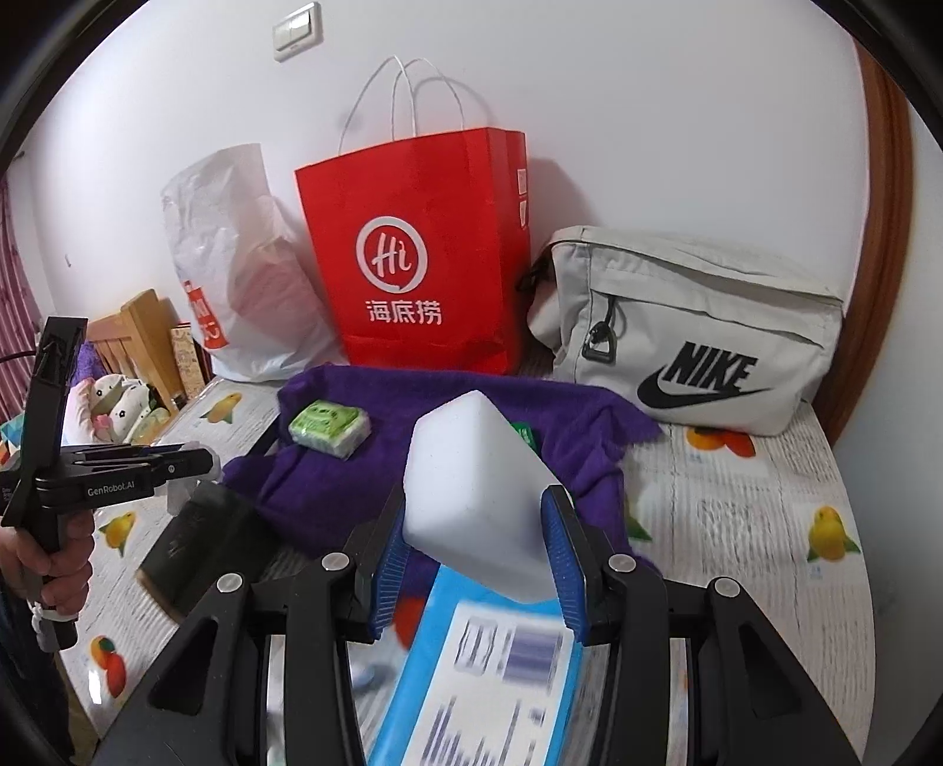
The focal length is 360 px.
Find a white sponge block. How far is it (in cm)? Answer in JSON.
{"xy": [476, 482], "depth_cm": 9.5}
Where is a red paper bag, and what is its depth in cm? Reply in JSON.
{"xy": [420, 235], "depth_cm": 31.9}
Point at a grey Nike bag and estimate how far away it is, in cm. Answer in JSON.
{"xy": [705, 333], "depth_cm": 27.5}
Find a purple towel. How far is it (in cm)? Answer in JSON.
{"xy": [312, 495], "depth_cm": 30.1}
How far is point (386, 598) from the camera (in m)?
0.07
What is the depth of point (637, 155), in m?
0.31
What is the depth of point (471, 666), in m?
0.14
